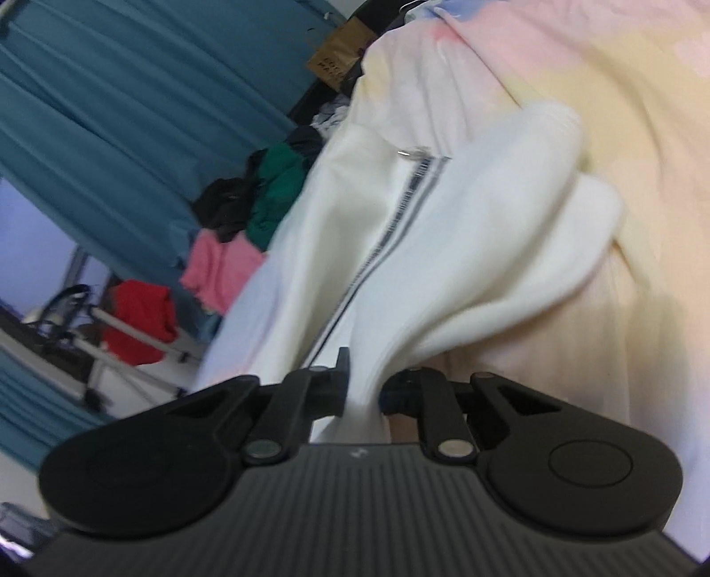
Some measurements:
[request] how much farther is the spot at (241,112) compared to the spot at (234,268)
Measure in centimeters. Round it. Just the number.
[reply] 16
[request] From the camera, how far is the spot at (84,216)? Measure in centimeters. Round it. Just the number.
[reply] 100
[request] Find the depth of the spot at (94,369). Measure in centimeters. Round it. Just the number.
[reply] 118
[request] How far away from the viewer does the spot at (141,248) sit? Measure in centimeters. Round it. Just the number.
[reply] 114
